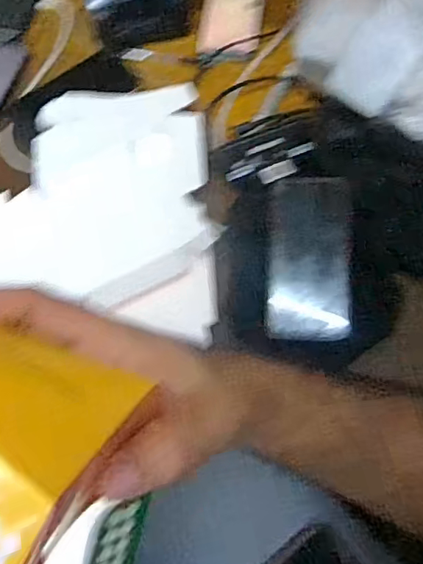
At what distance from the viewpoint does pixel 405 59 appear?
46.9 cm

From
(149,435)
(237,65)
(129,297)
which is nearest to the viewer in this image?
(149,435)

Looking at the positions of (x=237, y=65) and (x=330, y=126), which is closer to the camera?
(x=330, y=126)

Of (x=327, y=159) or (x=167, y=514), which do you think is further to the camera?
(x=327, y=159)

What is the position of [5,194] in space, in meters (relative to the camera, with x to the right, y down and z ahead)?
(-0.227, -0.097, 0.588)

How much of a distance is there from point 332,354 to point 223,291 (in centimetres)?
12.4

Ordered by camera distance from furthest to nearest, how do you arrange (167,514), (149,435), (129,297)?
1. (129,297)
2. (167,514)
3. (149,435)

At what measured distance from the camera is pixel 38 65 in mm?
671

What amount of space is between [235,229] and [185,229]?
5.4 cm

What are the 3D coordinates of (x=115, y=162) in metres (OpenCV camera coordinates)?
(-0.109, -0.136, 0.595)

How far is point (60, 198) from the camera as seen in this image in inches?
23.19

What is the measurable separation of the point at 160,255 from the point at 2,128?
0.27m

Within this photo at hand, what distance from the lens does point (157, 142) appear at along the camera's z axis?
59.9cm

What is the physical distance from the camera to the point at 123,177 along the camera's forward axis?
1.935 feet

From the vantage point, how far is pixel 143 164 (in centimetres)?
59.5

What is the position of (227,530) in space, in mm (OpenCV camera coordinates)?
(13, 197, 466)

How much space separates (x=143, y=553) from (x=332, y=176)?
37.9 cm

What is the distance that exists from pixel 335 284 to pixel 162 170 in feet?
0.74

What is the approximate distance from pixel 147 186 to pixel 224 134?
12.0 cm

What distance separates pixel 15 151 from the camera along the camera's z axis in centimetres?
63.3

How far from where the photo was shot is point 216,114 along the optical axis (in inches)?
25.12

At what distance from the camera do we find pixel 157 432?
23.8cm

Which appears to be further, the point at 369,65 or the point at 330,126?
the point at 330,126
